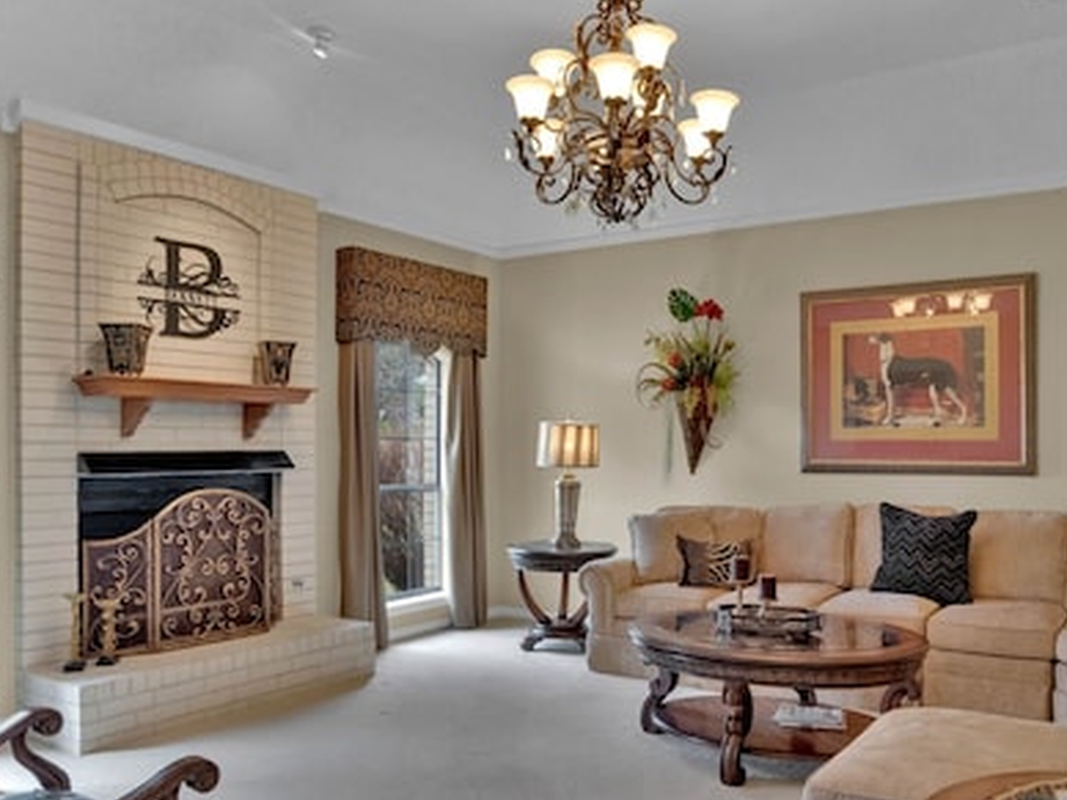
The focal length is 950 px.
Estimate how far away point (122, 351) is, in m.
4.37
